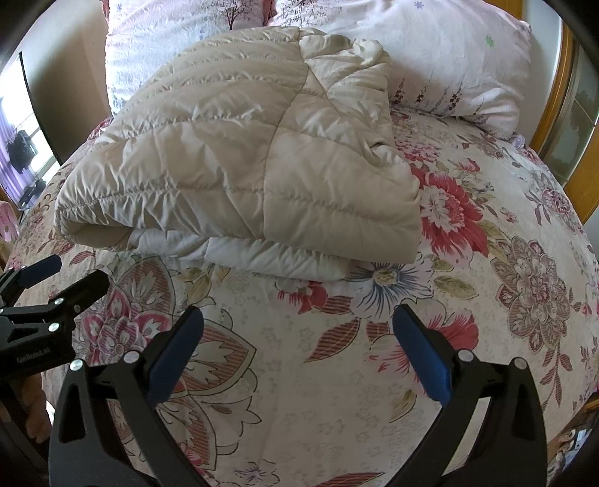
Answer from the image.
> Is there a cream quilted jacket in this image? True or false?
true
